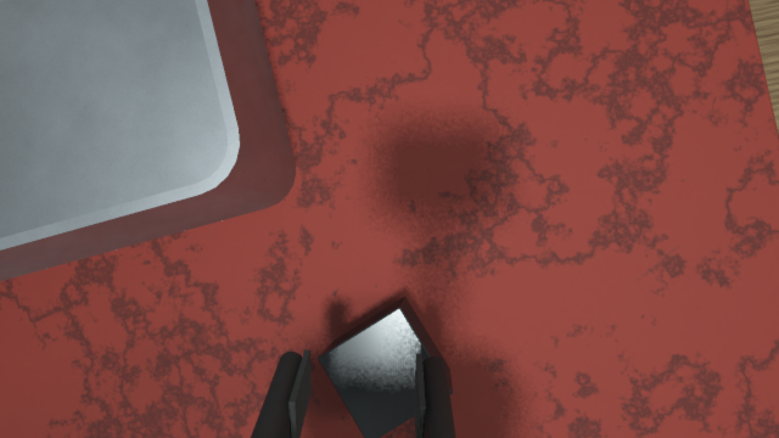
Q1. how far is point (x=583, y=146) away from the gripper tips
A1. about 13.4 centimetres

Q2. how far is the block away from the gripper tips
A2. about 2.9 centimetres

Q3. how far is point (x=752, y=348) away from the gripper tips
A3. about 16.5 centimetres

Q4. how far is point (x=754, y=142) away from the gripper tips
A4. about 18.6 centimetres

